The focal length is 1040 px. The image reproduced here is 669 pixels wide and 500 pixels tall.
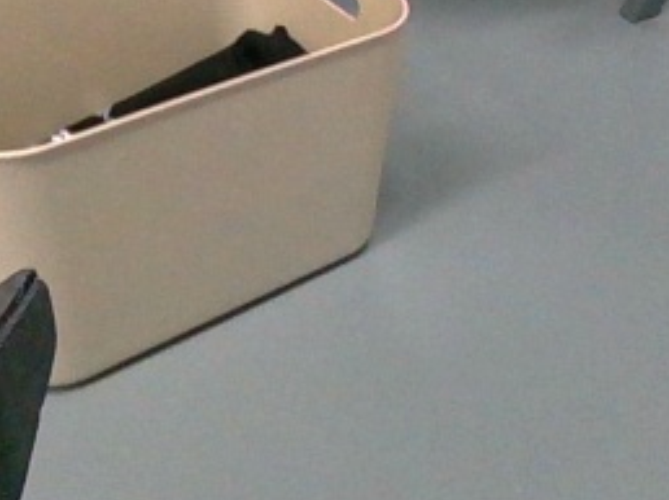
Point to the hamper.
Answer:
(164, 161)

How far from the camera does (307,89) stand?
2.506ft

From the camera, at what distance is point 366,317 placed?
2.914ft

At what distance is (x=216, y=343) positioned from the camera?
2.796 feet

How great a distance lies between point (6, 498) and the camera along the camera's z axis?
9.5 centimetres

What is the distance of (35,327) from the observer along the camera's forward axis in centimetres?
9.9
